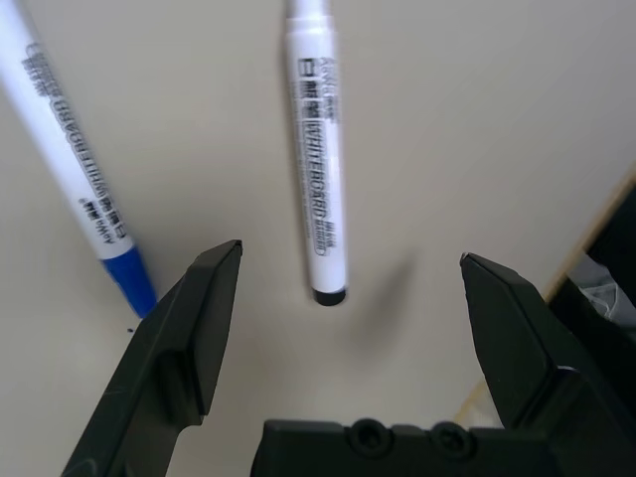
Q1. Distance between the surface at (28, 267) and the surface at (577, 410) please
[centimetres]
A1. about 20.5 cm

Q2. Where along the depth axis is the surface at (4, 112), counting from the camera in centimetres?
A2. about 13.8 cm

Q3. Give me the depth of the surface at (577, 410). [centimetres]
A3. about 7.3 cm

Q4. From where this photo was taken, how far away is the surface at (570, 445) in centimetres?
A4. about 7.3 cm

Q5. Please determine whether the surface at (207, 129) is closer to the camera than the surface at (28, 267).
A5. yes

Q6. Work out whether the surface at (247, 322) or the surface at (623, 62) is the more distant one.
A6. the surface at (247, 322)

